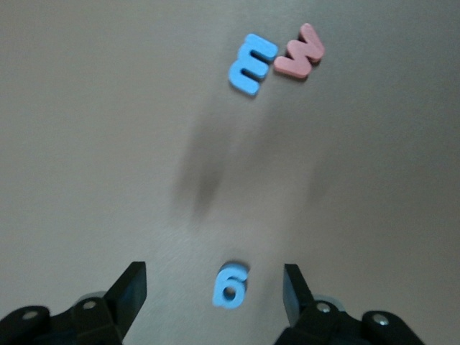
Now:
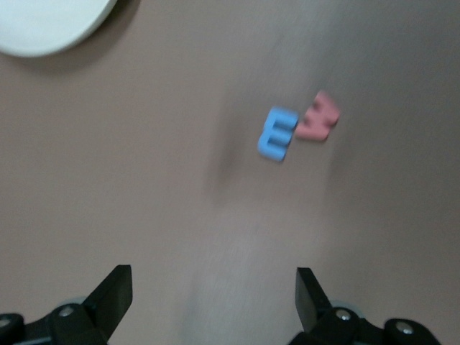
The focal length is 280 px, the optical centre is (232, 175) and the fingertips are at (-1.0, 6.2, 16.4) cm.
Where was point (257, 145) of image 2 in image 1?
[227, 74]
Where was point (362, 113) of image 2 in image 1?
[349, 55]
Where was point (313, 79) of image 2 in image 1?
[299, 10]
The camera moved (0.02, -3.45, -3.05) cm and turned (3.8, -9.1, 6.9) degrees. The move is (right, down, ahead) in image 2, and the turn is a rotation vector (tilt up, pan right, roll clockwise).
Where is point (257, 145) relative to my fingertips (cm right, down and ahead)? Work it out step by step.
Match in image 1: (227, 74)
Lens distortion: small
Corrected for the turn = (227, 74) rotated by (-3.8, 9.1, -6.9) degrees = (260, 93)
Shift in y = 93 - 145 = -52 px
Pixels from centre = 93 - 175 = -82 px
Depth = (focal length * move down - pixels from centre * move ahead) / shift = (280 * (-3.45) - (-82) * (-3.05)) / (-52) = (-966 - 250.1) / (-52) = -1216.1 / (-52) = 23.4 cm
Right of the camera = (x - centre x) * depth / focal length = (257 - 232) * 23.4 / 280 = 2.1 cm
Down from the camera = (y - centre y) * depth / focal length = (145 - 175) * 23.4 / 280 = -2.5 cm
Offset = (right, down, depth) - fingertips = (2.1, -2.5, 23.4) - (-1.0, 6.2, 16.4) = (3.1, -8.7, 7.0) cm
Would closing now pinch that exact spot? no
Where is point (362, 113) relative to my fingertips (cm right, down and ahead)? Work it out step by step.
Match in image 1: (349, 55)
Lens distortion: small
Corrected for the turn = (349, 55) rotated by (-3.8, 9.1, -6.9) degrees = (385, 52)
Shift in y = 52 - 113 = -61 px
Pixels from centre = 52 - 175 = -123 px
Depth = (focal length * move down - pixels from centre * move ahead) / shift = (280 * (-3.45) - (-123) * (-3.05)) / (-61) = (-966 - 375.15) / (-61) = -1341.15 / (-61) = 22.0 cm
Right of the camera: about 10.3 cm
Down from the camera: about -5.0 cm
Offset = (right, down, depth) - fingertips = (10.3, -5.0, 22.0) - (-1.0, 6.2, 16.4) = (11.3, -11.2, 5.6) cm
Would closing now pinch that exact spot? no
